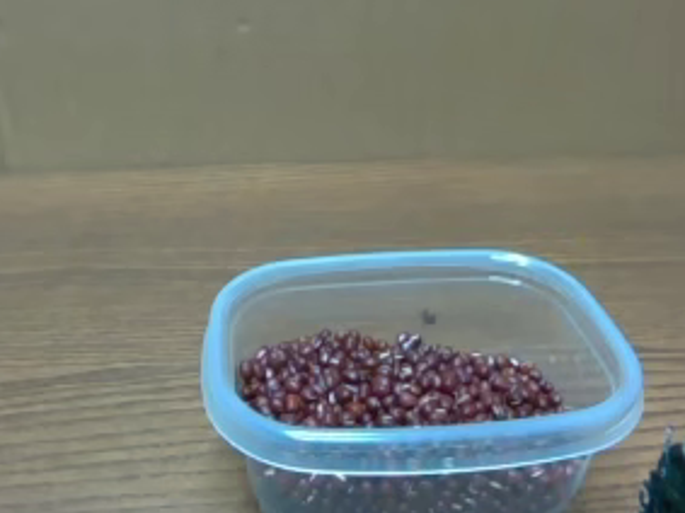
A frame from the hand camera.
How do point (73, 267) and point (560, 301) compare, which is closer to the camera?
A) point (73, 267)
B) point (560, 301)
B) point (560, 301)
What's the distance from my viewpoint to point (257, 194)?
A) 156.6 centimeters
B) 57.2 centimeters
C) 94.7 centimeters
B) 57.2 centimeters
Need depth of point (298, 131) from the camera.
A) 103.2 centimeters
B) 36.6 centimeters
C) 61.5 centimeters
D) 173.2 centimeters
C) 61.5 centimeters
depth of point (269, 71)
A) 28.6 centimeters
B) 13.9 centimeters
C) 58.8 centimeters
C) 58.8 centimeters
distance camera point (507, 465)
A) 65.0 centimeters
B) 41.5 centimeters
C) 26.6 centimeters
C) 26.6 centimeters
